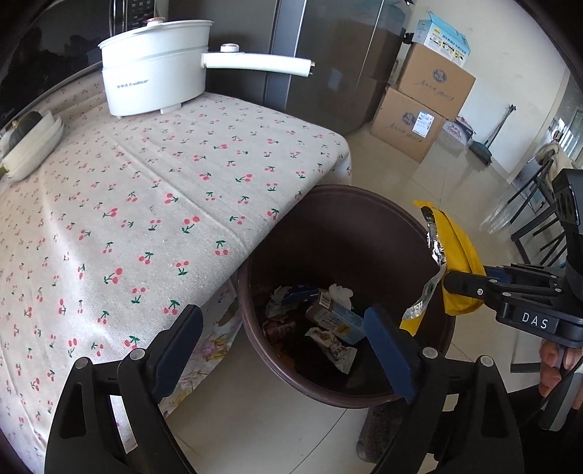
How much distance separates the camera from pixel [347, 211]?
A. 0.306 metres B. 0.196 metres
A.
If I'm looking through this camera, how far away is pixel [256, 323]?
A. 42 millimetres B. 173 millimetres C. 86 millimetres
B.
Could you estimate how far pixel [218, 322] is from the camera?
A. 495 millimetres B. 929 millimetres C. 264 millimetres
C.
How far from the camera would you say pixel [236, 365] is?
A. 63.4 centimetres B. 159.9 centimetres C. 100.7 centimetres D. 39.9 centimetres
D.
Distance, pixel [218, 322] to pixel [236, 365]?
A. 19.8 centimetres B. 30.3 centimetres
A.
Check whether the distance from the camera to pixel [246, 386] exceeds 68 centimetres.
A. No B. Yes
A.
